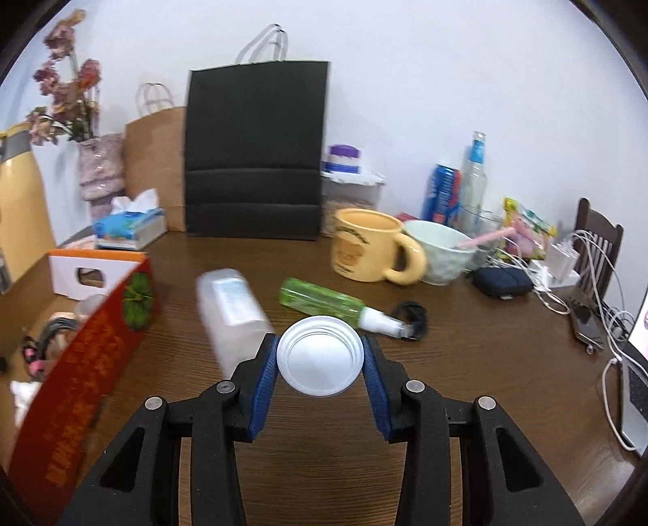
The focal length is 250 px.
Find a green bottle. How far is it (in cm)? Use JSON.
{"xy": [314, 300], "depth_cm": 24.9}
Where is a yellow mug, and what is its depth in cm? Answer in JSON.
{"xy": [367, 238], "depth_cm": 29.7}
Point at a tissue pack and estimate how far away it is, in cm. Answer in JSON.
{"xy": [126, 231], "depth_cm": 33.5}
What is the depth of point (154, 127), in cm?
36.3
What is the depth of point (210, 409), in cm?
6.2
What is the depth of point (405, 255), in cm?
31.0
